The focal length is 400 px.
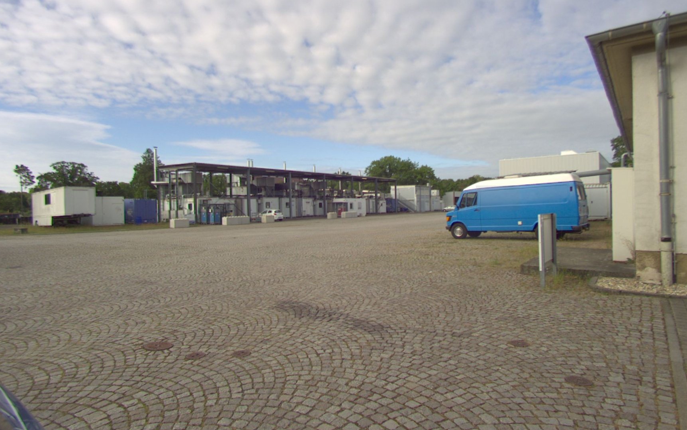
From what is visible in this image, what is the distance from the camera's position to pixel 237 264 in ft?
39.5

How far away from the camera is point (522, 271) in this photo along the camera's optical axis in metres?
8.95

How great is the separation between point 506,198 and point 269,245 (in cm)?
1014

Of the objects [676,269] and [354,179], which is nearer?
[676,269]

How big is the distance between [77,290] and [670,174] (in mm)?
11466

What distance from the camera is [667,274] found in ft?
22.4

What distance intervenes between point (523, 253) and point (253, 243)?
39.2 ft

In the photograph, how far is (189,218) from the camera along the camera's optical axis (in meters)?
40.2

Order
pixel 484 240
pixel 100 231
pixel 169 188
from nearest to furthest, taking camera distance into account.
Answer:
pixel 484 240
pixel 100 231
pixel 169 188

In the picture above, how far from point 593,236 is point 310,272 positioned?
1215 centimetres

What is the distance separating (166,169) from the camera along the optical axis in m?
49.3

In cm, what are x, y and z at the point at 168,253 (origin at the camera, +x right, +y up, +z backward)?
(-745, -157, -1662)

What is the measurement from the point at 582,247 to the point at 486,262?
3.90m

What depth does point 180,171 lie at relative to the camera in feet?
152

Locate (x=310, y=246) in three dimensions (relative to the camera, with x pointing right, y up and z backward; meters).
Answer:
(-1.42, -1.26, -16.63)

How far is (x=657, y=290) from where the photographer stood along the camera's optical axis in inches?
253

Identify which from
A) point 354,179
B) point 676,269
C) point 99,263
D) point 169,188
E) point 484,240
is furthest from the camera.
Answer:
point 354,179

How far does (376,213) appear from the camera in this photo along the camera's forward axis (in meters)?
76.0

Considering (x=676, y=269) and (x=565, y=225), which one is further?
(x=565, y=225)

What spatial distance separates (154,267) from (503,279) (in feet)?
33.5

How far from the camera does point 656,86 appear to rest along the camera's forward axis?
685 centimetres

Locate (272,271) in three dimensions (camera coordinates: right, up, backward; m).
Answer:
(-1.84, -1.42, -10.23)

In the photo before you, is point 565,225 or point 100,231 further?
point 100,231
